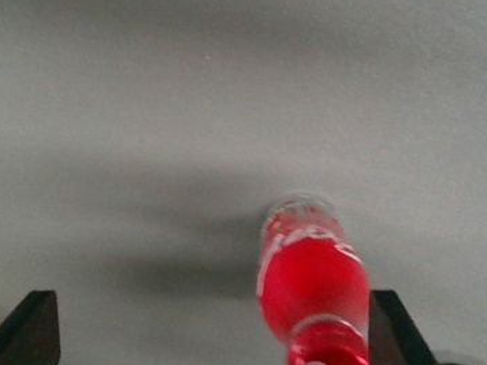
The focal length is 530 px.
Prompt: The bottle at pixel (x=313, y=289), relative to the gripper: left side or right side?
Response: Right for the bottle at pixel (x=313, y=289).

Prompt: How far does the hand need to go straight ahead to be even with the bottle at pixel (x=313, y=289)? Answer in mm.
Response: 43 millimetres ahead.

